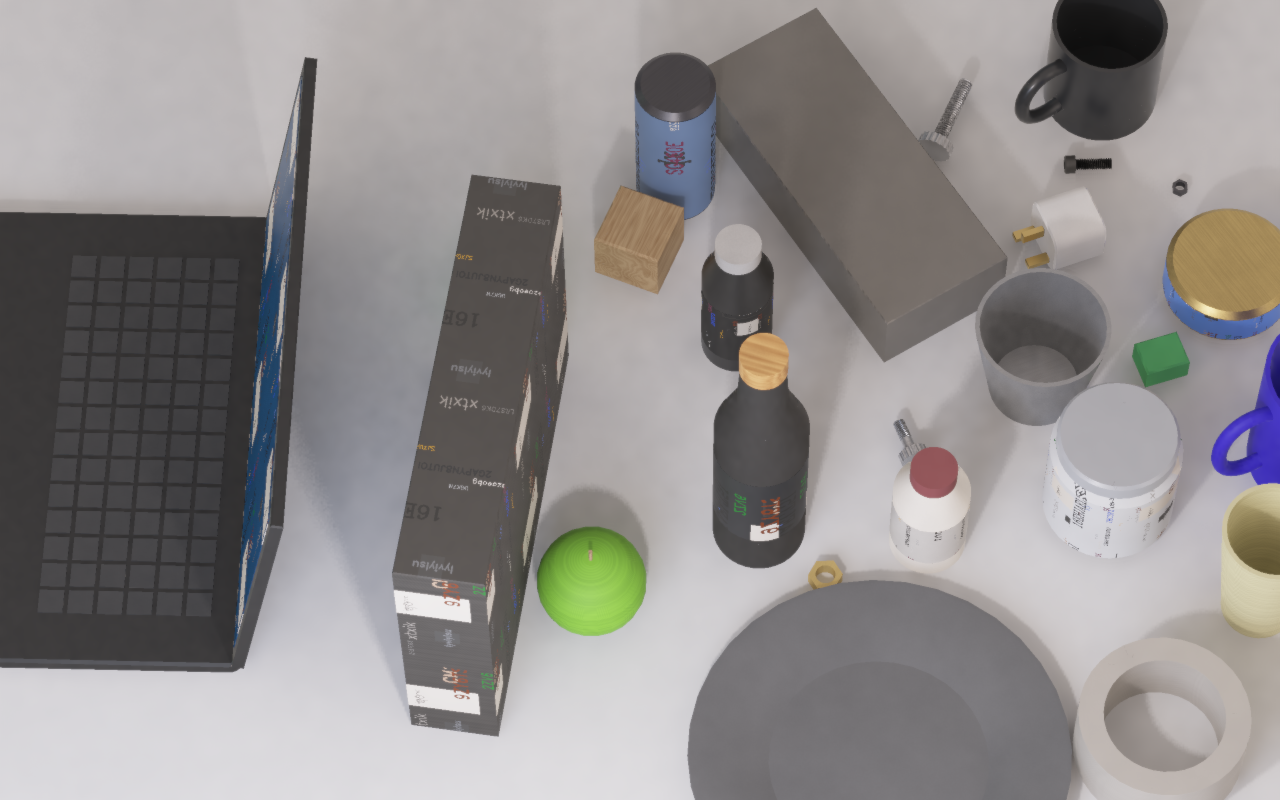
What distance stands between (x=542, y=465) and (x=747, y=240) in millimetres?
196

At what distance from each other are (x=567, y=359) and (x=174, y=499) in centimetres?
27.5

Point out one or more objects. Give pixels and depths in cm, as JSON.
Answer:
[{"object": "cup", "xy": [1040, 342], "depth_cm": 301.7}, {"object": "block", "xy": [639, 239], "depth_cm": 301.3}]

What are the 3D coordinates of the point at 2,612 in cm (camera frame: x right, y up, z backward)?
(-40.7, -13.6, -292.5)

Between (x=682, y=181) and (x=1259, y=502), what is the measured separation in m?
0.444

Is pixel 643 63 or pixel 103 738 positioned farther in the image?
pixel 643 63

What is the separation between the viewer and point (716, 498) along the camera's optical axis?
114.22 inches

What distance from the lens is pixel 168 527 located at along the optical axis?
9.684 ft

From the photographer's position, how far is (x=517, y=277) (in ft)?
9.187

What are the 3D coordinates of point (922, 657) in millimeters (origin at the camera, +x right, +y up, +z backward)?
(179, -164, -2910)

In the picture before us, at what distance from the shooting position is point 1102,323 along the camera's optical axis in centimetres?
295.1

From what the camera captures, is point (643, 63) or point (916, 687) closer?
point (916, 687)

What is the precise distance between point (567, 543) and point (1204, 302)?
17.94 inches

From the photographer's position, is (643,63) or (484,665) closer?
(484,665)

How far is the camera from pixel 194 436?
2983 millimetres

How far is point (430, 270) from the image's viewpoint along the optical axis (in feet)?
10.024

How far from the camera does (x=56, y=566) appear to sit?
9.643 ft

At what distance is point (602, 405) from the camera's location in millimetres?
3006
